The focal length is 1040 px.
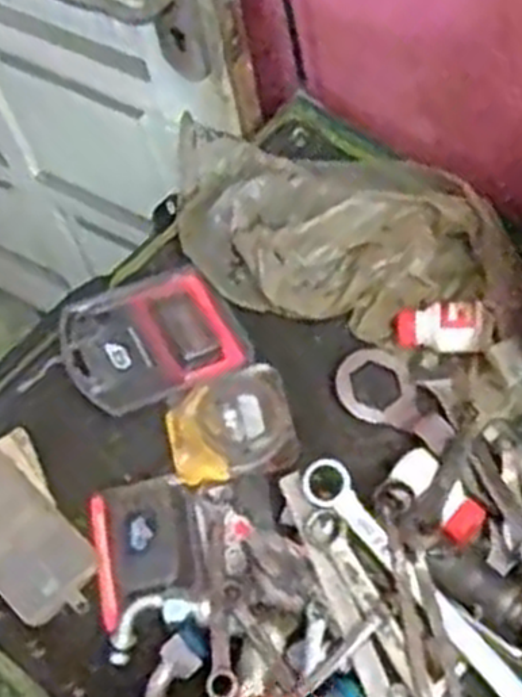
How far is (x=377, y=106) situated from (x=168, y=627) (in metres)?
0.46

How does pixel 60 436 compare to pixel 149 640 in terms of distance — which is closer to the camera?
pixel 149 640

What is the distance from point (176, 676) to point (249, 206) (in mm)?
371

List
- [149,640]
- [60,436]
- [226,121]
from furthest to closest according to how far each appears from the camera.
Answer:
1. [226,121]
2. [60,436]
3. [149,640]

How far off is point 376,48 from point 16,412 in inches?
16.25

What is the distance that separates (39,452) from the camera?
0.81m

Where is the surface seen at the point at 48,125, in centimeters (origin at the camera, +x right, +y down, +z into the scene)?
(-25.3, -26.6, 123.3)

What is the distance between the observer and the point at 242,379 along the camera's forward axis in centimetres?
83.2

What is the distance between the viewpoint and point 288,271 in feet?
2.73

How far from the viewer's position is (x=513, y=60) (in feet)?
2.50

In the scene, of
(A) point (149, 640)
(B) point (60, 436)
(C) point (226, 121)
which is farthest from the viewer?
(C) point (226, 121)

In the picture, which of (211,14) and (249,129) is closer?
(211,14)

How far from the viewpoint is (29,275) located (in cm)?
161.4

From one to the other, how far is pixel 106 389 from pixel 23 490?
0.317ft

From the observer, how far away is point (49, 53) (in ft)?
3.60

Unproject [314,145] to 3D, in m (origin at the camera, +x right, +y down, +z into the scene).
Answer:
(0.049, -0.186, 0.936)

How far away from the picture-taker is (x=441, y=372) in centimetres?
80.1

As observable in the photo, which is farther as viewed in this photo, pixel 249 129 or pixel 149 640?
pixel 249 129

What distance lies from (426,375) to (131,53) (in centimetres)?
44.6

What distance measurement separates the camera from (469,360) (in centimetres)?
79.4

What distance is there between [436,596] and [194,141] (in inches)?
16.47

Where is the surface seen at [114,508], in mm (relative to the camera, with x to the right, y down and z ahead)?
(-107, 116, 779)

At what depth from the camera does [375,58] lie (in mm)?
851
